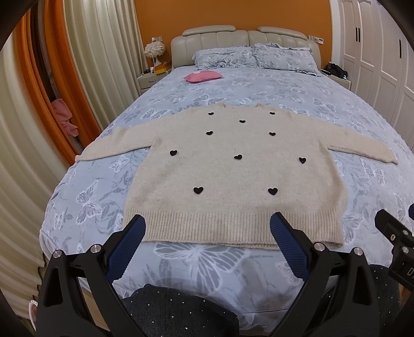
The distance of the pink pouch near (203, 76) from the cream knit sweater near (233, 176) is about 88.2 cm.
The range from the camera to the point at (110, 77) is 121.7 cm.
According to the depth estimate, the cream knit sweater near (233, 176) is 33.9 cm from the camera.
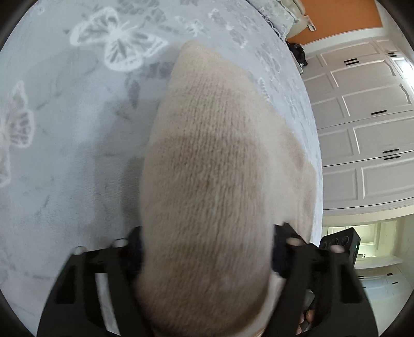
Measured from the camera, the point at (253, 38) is 36.1 cm away.
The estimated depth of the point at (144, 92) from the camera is 12.0 cm.
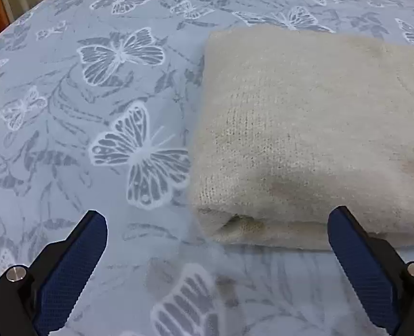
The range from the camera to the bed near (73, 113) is 29.7 cm.
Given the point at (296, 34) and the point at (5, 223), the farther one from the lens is the point at (296, 34).
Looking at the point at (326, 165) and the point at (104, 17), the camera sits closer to the point at (326, 165).
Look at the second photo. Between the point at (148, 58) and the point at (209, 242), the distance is 16.2 cm.
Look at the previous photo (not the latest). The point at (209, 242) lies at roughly 6.4 cm from the camera.
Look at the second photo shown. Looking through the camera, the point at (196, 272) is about 5.9 cm away.
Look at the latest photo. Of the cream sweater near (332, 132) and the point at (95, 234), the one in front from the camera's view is the point at (95, 234).
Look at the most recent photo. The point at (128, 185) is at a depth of 24.3 cm.
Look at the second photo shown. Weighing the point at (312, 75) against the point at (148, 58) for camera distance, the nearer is the point at (148, 58).
